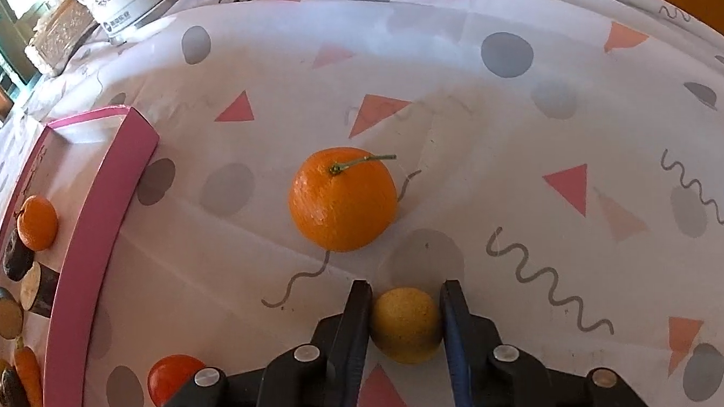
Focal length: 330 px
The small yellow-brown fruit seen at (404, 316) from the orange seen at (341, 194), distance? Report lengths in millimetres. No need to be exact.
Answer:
47 millimetres
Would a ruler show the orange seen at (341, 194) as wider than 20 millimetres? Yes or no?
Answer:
Yes
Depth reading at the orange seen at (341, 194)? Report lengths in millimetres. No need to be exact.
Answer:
114 millimetres
